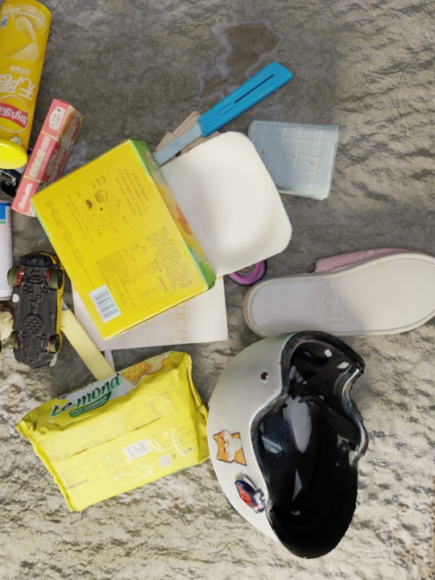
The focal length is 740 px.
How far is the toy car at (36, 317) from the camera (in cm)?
97.1
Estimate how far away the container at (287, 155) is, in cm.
95.8
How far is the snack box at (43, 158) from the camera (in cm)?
97.9
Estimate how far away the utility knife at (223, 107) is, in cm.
97.7
